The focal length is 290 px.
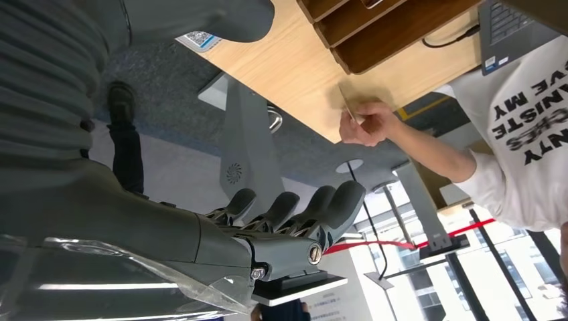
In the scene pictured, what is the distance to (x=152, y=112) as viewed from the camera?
1535 millimetres

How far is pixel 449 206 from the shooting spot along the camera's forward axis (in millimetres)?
2202

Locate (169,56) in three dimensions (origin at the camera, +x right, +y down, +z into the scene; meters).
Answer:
(-0.493, -0.466, 1.244)

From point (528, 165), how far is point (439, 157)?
237 mm

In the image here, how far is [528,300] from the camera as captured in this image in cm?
409.1

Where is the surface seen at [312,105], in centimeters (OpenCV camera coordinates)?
(5.2, -10.5, 52.1)

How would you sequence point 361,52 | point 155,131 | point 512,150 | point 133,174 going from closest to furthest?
1. point 361,52
2. point 512,150
3. point 133,174
4. point 155,131

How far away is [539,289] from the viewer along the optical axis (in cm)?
404.4

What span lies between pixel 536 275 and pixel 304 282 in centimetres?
484.6

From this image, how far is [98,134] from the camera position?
4.807ft

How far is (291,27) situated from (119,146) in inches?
48.87

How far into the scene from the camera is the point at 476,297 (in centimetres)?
442.8

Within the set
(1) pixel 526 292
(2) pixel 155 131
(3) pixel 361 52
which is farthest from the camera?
(1) pixel 526 292

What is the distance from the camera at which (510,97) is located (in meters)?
0.724

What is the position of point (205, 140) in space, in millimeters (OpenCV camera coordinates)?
(-512, -152, 1891)

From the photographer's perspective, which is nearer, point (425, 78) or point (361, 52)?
point (361, 52)

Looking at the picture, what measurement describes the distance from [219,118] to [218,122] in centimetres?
3.8

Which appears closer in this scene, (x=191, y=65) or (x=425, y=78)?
(x=425, y=78)

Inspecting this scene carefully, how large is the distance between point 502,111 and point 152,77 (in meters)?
1.338

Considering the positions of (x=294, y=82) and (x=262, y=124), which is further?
(x=262, y=124)

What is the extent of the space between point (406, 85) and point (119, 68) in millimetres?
1207

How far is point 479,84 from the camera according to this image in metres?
0.771

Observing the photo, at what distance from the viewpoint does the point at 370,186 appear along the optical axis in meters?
3.820
